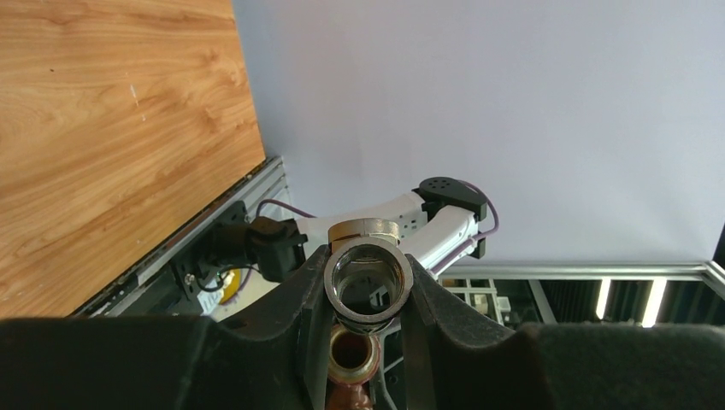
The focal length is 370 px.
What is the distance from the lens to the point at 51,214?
32.9cm

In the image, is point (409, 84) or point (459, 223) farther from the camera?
point (409, 84)

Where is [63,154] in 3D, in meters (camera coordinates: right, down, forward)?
(-0.286, -0.051, 0.341)

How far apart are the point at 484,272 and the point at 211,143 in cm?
63.8

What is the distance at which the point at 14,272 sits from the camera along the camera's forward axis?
0.300 m

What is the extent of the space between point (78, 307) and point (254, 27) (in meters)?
0.582

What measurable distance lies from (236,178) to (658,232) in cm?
85.9

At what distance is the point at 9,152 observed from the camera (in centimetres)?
29.8

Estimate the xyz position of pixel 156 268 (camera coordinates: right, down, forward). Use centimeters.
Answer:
(-26.2, 7.4, 45.0)

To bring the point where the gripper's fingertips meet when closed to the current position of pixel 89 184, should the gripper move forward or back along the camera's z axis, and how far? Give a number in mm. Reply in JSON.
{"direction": "forward", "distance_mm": 217}

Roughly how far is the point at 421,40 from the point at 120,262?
1.963ft

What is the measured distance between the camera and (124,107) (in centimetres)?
41.1

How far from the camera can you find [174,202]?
49.0 cm

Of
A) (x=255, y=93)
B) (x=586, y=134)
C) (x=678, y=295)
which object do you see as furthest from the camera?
(x=678, y=295)

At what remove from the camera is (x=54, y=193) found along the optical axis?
1.089 feet

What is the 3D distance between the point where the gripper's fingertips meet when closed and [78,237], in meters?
0.348

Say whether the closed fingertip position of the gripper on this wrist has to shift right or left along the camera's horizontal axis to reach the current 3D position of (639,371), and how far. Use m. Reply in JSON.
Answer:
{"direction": "right", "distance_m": 0.024}

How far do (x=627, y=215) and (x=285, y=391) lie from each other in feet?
2.931

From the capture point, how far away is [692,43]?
0.620 meters

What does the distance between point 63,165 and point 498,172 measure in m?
0.700

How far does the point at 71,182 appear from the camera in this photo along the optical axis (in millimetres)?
348

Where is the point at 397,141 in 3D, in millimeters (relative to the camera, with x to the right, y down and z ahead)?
(61, -141, 773)

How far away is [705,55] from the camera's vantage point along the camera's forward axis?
0.625m

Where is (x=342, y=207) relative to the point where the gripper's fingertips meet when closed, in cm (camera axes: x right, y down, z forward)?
(-6.1, -2.0, 71.2)

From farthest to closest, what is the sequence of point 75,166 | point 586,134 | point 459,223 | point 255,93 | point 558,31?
point 255,93 > point 586,134 > point 558,31 > point 459,223 > point 75,166

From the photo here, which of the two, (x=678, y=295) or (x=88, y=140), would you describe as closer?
(x=88, y=140)
